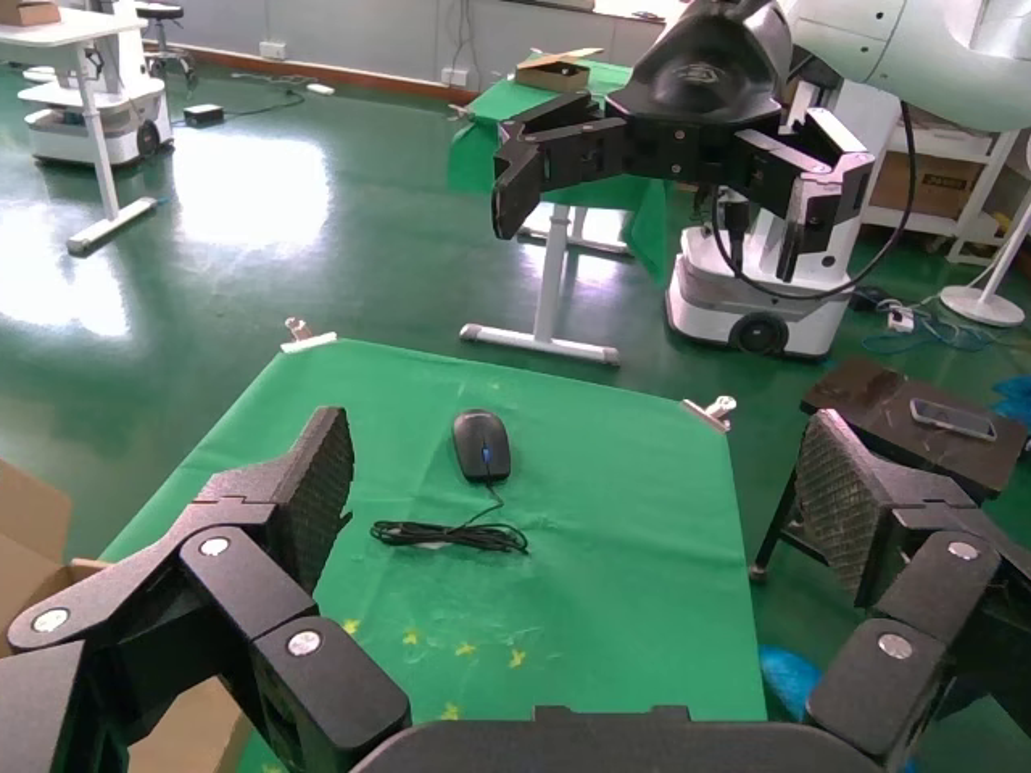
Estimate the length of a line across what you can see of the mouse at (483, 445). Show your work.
Physical size ~ 5.8 cm
Endpoints: (455, 450), (508, 441)
Size in pixels = sqrt((508 - 455)**2 + (450 - 441)**2) = 54 px
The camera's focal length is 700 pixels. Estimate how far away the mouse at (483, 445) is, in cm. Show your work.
Depth = focal length * physical size / size in pixels = 700 * 5.8 / 54 = 75.2 cm
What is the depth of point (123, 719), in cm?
9.6
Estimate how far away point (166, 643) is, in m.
0.097
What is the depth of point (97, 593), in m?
0.096
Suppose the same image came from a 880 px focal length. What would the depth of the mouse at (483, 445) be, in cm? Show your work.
Depth = focal length * physical size / size in pixels = 880 * 5.8 / 54 = 94.5 cm
